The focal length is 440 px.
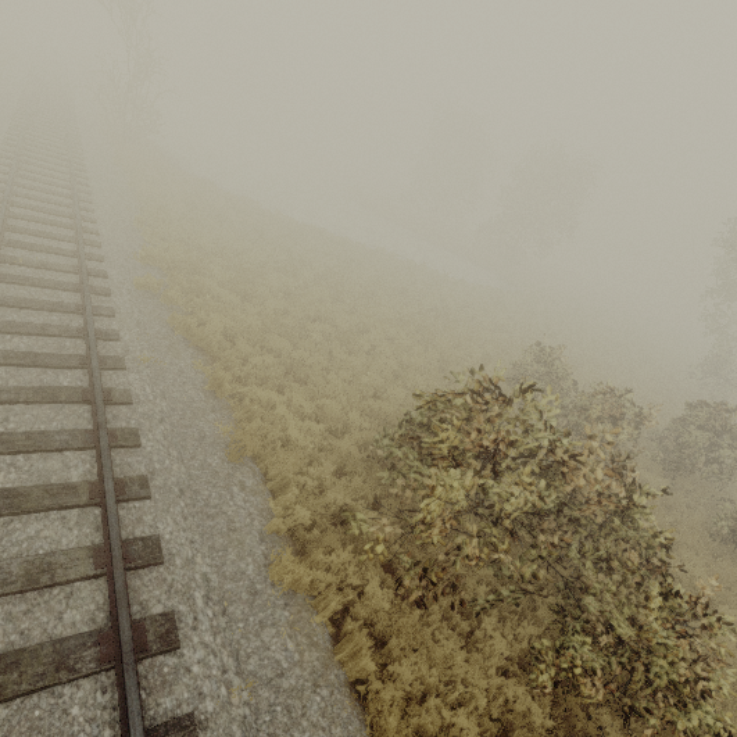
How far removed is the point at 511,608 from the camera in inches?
266

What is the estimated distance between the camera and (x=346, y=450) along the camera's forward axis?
8.58m

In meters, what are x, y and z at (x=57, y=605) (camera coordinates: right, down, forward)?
(-3.07, 2.36, 4.54)

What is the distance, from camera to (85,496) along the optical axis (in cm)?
566

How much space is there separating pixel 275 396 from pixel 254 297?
5.74 m

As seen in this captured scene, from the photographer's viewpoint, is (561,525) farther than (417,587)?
Yes

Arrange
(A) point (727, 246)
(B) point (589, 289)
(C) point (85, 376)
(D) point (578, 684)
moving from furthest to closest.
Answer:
(B) point (589, 289)
(A) point (727, 246)
(C) point (85, 376)
(D) point (578, 684)

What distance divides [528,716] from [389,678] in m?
1.85

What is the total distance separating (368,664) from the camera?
5.26 meters

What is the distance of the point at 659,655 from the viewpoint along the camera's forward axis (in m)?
4.89

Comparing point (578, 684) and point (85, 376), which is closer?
point (578, 684)

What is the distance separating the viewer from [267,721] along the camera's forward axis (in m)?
4.35

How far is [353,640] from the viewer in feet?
18.0

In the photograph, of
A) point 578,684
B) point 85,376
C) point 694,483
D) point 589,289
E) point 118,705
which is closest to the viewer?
point 118,705

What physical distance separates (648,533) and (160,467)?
7281 millimetres

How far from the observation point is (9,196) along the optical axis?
1269cm

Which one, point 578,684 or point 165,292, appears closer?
point 578,684

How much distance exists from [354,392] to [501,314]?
17.0 meters
